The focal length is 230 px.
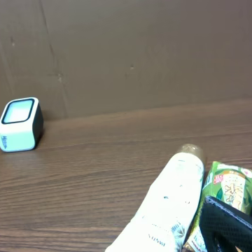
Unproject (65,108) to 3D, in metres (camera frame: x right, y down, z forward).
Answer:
(-0.171, -0.051, 0.632)

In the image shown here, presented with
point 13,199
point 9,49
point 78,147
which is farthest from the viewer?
point 9,49

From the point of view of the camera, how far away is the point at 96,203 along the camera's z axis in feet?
1.11

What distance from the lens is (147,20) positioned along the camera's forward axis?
21.08 inches

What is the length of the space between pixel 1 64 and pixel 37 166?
32.5cm

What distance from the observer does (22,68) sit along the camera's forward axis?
57.9 centimetres

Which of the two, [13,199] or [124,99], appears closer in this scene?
[13,199]

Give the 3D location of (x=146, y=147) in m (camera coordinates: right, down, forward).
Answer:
(0.038, 0.043, 0.465)

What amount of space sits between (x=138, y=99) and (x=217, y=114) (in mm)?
192

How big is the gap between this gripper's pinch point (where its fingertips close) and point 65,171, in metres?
0.34

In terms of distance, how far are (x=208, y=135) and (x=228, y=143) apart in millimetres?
43

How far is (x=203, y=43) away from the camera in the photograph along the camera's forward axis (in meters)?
0.56

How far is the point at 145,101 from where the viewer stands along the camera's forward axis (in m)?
0.63

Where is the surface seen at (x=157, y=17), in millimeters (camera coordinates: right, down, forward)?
(71, -248, 533)

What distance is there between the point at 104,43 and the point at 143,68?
11.8cm

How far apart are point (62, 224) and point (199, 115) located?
39.7 cm

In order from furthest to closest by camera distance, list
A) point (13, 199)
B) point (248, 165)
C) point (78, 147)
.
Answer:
1. point (78, 147)
2. point (248, 165)
3. point (13, 199)

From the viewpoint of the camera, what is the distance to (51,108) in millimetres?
632

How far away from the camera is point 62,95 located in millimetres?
615

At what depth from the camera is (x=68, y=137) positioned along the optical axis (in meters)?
0.53

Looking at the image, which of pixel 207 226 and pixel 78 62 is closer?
pixel 207 226

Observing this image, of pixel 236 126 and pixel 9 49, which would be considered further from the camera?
pixel 9 49

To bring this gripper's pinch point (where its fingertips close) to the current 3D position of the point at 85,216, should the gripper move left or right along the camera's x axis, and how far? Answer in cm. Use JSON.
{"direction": "left", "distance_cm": 4.3}

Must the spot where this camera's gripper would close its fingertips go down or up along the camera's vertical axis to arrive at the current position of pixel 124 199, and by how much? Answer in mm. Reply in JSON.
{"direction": "down", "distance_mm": 76}

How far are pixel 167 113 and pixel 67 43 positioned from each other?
0.31m

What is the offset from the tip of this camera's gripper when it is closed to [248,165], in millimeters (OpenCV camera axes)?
(205, 28, 297)

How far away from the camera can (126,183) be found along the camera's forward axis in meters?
0.38
